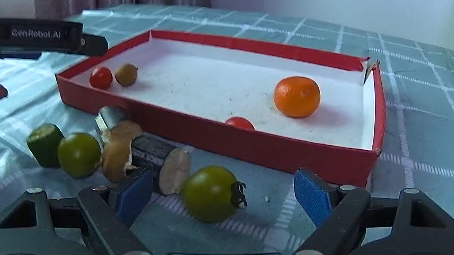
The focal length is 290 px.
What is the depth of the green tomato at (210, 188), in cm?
17.1
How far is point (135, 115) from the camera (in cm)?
24.4
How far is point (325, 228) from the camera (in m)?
0.068
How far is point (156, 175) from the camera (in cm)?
17.7
